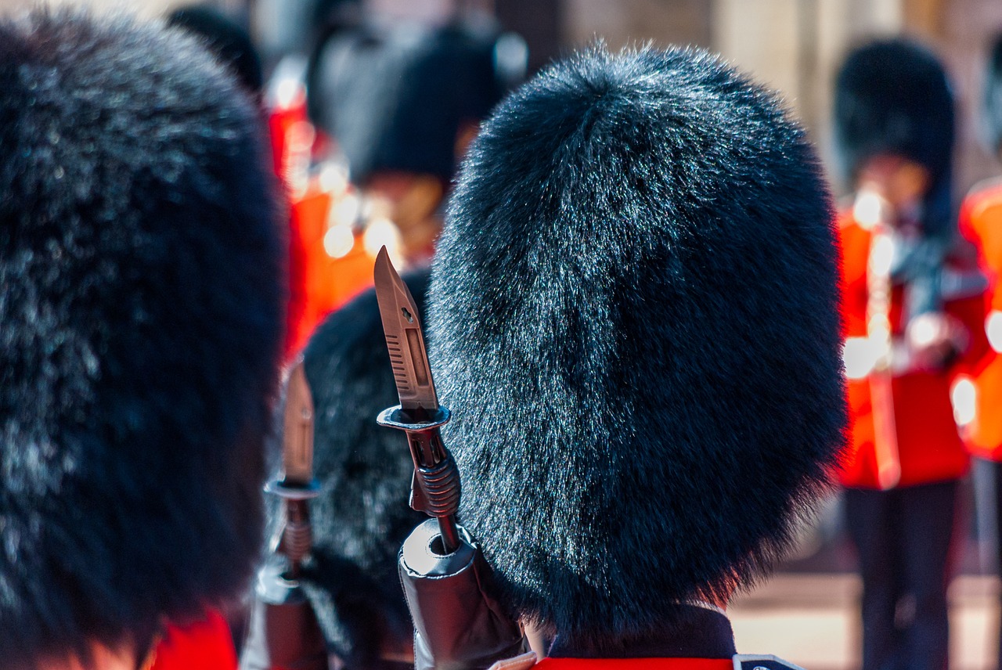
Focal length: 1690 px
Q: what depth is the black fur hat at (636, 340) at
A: about 127.9 centimetres
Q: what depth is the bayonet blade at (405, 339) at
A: about 123.7 centimetres
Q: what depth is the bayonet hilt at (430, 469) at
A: about 124.5 centimetres
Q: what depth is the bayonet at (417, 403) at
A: about 124.0 centimetres
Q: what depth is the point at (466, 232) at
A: about 134.6 centimetres
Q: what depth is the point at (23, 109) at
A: about 130.2 centimetres
